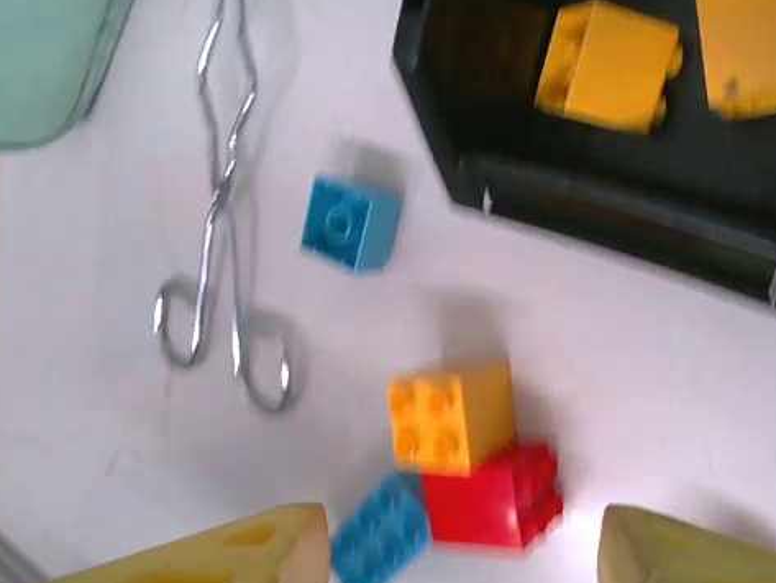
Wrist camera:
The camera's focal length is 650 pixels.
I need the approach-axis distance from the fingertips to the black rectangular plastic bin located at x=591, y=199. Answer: The black rectangular plastic bin located at x=591, y=199 is 11.0 centimetres ahead.
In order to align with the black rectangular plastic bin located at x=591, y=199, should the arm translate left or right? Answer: Right, as far as I can tell.
